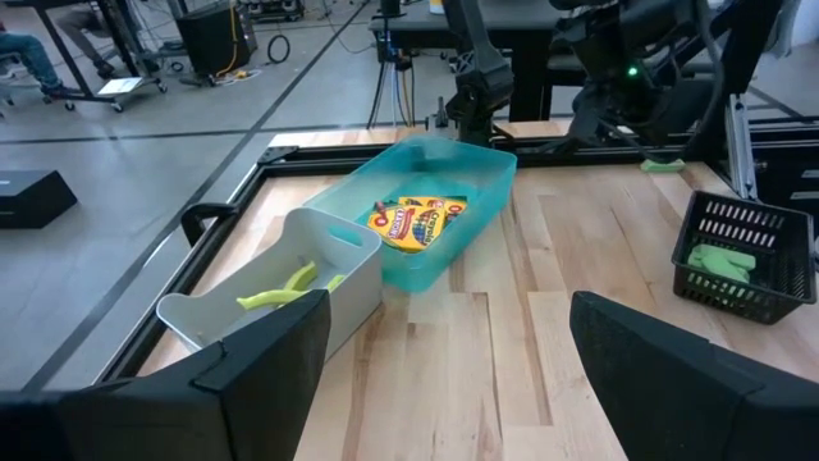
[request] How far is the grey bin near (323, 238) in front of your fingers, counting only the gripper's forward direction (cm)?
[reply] The remaining forward travel before the fingers are even with the grey bin near (323, 238) is 37 cm.
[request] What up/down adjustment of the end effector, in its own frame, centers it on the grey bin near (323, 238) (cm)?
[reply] The up/down move of the end effector in its own frame that lines it up with the grey bin near (323, 238) is 12 cm down.
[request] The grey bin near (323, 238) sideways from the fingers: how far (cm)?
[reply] The lateral shift required before the jaws line up with the grey bin near (323, 238) is 12 cm left.
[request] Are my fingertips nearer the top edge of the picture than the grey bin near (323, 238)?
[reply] No.
